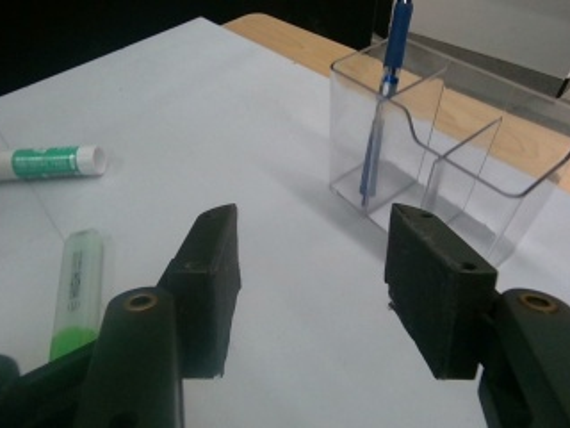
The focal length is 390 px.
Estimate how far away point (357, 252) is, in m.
0.263
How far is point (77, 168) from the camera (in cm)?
32.0
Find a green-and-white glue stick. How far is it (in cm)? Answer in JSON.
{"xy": [79, 296], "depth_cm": 23.9}
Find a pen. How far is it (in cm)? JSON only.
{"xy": [398, 40], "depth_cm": 24.0}
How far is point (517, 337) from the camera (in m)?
0.061
